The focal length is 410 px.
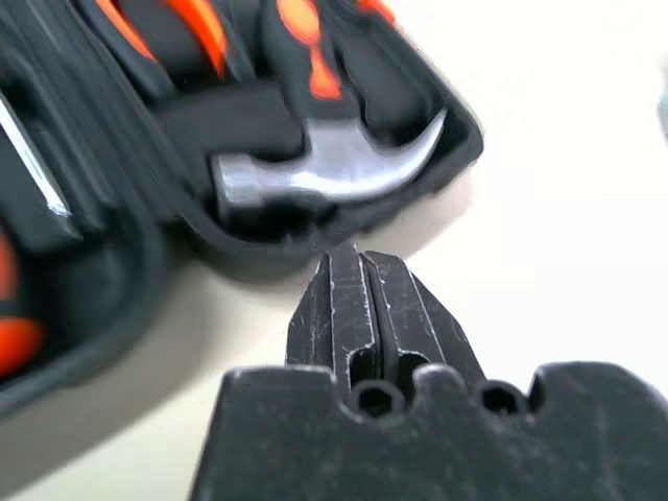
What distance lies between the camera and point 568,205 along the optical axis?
220mm

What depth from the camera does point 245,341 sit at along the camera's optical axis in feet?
0.436

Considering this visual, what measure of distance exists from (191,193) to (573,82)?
0.292 meters

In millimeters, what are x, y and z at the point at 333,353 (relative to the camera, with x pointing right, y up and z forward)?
(1, -16, 62)

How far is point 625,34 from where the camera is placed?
0.366 meters

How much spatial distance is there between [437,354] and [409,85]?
157 millimetres

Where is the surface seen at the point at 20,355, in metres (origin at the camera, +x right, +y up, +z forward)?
(-0.083, -0.029, 0.110)

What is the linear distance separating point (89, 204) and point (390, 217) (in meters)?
0.105

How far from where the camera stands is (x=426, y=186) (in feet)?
0.561

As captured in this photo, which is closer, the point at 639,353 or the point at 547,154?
the point at 639,353

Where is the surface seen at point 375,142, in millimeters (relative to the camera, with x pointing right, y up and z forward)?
(19, 43, 165)

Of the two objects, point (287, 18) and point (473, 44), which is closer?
point (287, 18)

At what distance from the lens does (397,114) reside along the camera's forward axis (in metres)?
0.177

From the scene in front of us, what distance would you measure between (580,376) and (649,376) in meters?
0.171

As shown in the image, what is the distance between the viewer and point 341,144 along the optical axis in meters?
0.158

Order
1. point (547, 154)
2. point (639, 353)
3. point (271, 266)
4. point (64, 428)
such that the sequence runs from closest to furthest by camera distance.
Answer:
point (64, 428) → point (271, 266) → point (639, 353) → point (547, 154)

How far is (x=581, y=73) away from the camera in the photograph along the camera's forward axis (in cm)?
30.6

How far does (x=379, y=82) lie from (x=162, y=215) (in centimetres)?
11.4

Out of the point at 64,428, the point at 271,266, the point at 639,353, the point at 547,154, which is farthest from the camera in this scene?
the point at 547,154

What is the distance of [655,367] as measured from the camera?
0.181 m

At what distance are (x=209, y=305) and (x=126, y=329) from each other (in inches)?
1.06

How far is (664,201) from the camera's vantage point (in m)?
0.251

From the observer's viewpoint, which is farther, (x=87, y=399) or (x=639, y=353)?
(x=639, y=353)
